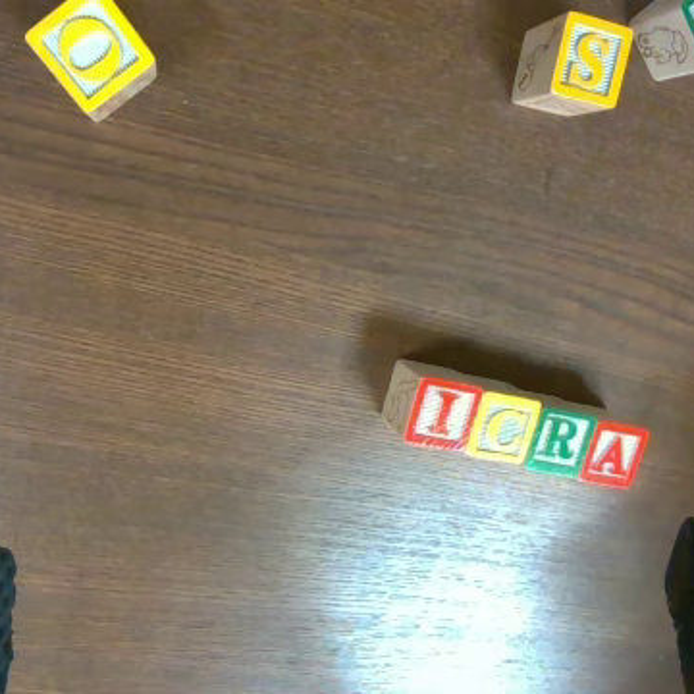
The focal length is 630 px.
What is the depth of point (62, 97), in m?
0.235
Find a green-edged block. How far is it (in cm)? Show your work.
Location: (565, 427)
Edges: (552, 472), (571, 413)
Span in the image = √((571 − 552)² + (472 − 413)²) = 62 px
Real span ≈ 2.9 cm
Depth = focal length × real span ÷ span in the image = 630 × 2.9 ÷ 62 = 29.5 cm
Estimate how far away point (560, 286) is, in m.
0.299
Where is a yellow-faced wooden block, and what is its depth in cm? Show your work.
Location: (506, 417)
Edges: (496, 460), (511, 396)
Span in the image = √((511 − 496)² + (460 − 396)²) = 66 px
Real span ≈ 3.0 cm
Depth = focal length × real span ÷ span in the image = 630 × 3.0 ÷ 66 = 28.6 cm
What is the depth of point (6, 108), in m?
0.231
